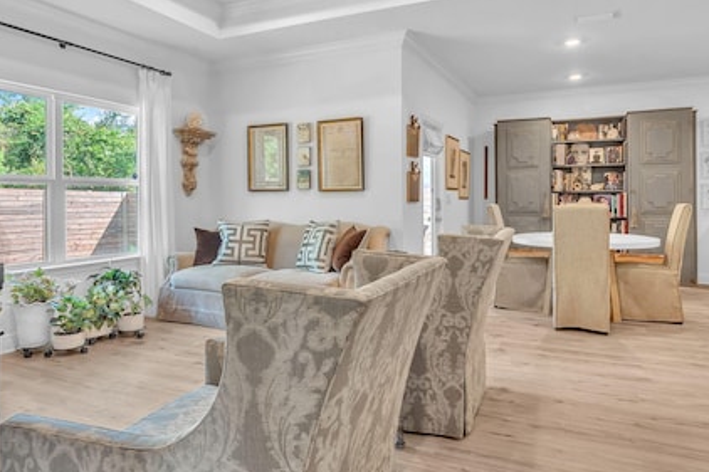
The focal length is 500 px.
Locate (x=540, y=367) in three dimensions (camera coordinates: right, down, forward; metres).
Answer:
(1.22, 0.85, 3.32)

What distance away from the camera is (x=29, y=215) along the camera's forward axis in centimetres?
392

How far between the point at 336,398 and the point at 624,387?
2.64 meters

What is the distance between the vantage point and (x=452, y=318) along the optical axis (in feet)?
7.62

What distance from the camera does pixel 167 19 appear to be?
4.04 metres

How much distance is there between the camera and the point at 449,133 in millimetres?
6233

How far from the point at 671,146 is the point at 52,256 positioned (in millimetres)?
6996

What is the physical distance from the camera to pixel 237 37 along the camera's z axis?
4560 millimetres

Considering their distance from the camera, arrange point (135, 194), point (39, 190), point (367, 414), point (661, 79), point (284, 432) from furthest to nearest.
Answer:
point (661, 79) → point (135, 194) → point (39, 190) → point (367, 414) → point (284, 432)

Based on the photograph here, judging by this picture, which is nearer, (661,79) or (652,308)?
(652,308)

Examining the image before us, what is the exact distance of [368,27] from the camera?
434cm

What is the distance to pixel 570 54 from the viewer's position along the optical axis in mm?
5196

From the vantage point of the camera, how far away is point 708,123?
6122 mm

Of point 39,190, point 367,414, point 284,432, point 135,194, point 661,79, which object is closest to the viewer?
point 284,432

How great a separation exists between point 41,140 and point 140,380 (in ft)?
7.23

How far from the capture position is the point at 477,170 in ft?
24.4

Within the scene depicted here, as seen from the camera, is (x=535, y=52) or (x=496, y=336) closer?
(x=496, y=336)

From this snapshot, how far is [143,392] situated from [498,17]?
153 inches

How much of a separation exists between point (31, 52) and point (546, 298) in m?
4.91

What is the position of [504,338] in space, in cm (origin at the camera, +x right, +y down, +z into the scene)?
(119, 80, 397)

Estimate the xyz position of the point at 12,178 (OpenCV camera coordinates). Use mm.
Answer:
(-2593, -445, 3787)

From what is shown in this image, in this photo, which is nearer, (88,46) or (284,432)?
(284,432)

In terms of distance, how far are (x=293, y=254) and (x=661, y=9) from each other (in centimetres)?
385
